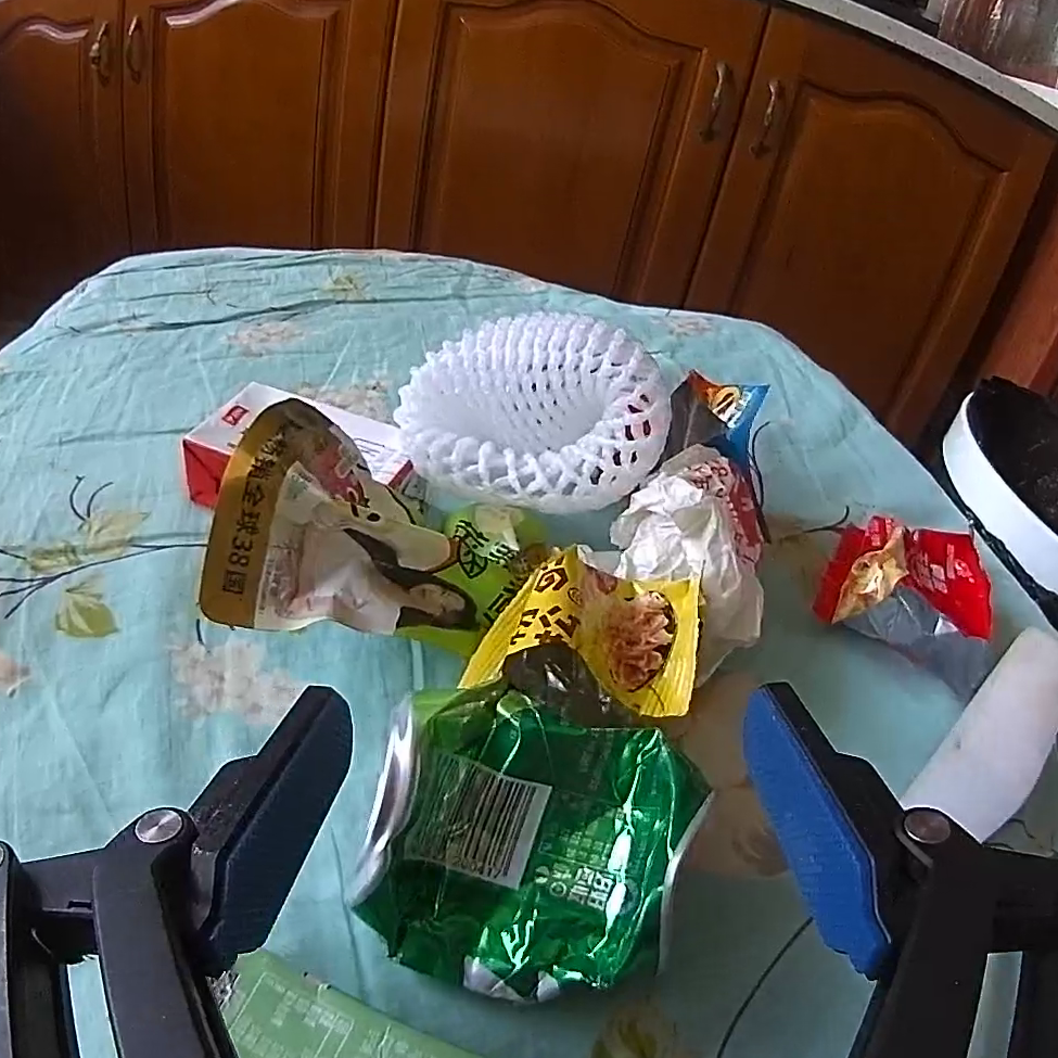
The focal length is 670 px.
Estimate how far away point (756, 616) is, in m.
0.191
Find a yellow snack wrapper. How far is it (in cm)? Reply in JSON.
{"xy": [597, 632], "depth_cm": 17.1}
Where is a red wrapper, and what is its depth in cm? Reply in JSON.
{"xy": [901, 577], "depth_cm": 21.2}
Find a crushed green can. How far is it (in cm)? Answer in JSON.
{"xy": [532, 859], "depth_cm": 14.3}
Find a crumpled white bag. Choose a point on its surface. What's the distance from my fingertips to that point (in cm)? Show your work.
Where the fingertips would meet: pixel (540, 693), depth ~ 13.1 cm
Crumpled white bag: pixel (700, 545), depth ~ 18.9 cm
Ahead = object depth - fingertip depth = 18.9 - 13.1 = 5.8 cm
Right of the fingertips ~ 4.6 cm
Down from the fingertips ~ -2.7 cm
Straight-line distance = sqrt(ahead**2 + right**2 + down**2) = sqrt(5.8**2 + 4.6**2 + (-2.7)**2) = 7.9 cm
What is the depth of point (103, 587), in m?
0.201
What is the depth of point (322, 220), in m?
0.874
